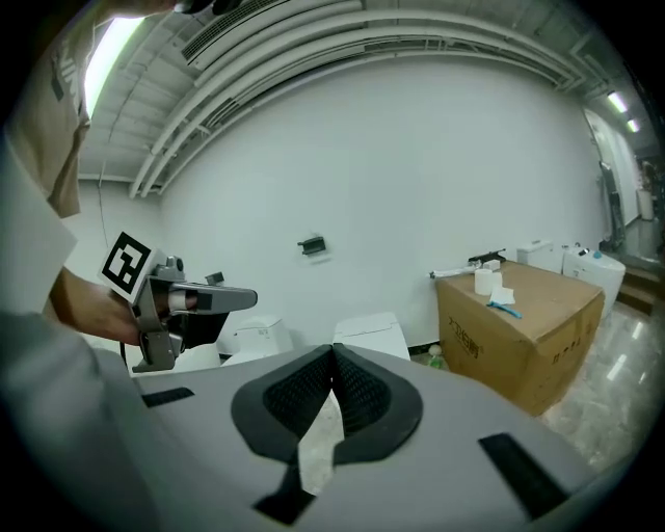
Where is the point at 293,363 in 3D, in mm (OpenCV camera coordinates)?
(-22, 53, 79)

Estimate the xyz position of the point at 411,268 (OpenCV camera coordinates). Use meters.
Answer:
(0.552, 0.001, 1.043)

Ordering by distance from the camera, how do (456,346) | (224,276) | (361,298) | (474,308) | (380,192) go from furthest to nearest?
(224,276), (361,298), (380,192), (456,346), (474,308)

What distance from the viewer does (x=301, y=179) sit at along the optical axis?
1.08 meters

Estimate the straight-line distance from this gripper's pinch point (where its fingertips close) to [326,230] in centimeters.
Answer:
106.2

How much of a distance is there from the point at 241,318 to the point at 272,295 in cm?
52.8

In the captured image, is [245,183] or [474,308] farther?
[245,183]

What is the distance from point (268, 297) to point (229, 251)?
59.3 centimetres

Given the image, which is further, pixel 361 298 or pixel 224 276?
pixel 224 276

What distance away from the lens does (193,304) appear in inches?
5.41

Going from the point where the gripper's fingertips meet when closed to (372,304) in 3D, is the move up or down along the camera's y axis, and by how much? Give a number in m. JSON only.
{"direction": "down", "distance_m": 0.222}

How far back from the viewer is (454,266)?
3.191 ft

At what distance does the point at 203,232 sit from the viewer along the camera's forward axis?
4.517ft

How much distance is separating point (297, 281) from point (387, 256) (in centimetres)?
70.8

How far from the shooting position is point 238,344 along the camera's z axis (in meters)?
1.56

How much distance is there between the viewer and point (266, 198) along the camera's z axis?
1162 mm

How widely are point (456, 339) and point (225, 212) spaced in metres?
2.06

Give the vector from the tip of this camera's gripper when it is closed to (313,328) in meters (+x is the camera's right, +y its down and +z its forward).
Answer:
(-0.168, 0.465, 1.183)

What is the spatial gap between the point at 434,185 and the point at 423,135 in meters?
0.39

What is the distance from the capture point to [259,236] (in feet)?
4.06

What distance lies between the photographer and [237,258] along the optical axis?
1.33 meters

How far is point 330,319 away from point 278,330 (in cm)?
41.5

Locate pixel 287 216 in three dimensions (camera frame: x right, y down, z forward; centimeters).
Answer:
(-35.9, -40.0, 115.5)

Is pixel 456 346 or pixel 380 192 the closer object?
pixel 456 346

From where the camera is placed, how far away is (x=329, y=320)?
1.24 meters

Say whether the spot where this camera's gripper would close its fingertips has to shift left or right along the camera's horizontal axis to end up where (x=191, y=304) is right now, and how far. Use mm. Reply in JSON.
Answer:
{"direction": "left", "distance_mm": 149}

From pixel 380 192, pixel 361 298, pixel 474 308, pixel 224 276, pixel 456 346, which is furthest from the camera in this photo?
pixel 224 276
